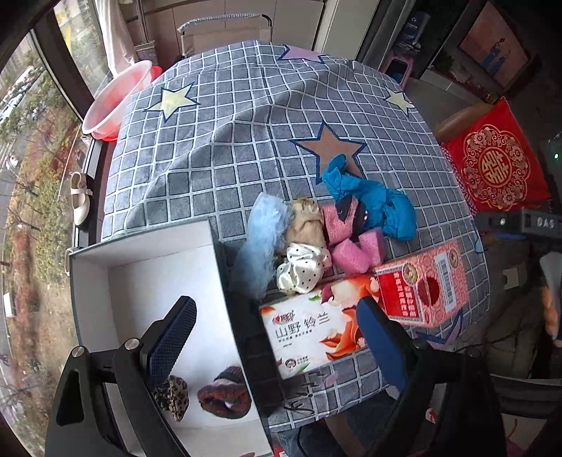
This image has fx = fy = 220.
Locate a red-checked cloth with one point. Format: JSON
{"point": null}

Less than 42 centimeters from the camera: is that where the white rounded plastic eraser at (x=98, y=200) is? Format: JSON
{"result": null}

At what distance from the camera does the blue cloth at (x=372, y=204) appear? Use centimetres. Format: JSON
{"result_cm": 31.7}

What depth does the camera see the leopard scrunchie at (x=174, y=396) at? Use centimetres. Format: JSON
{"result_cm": 18.8}

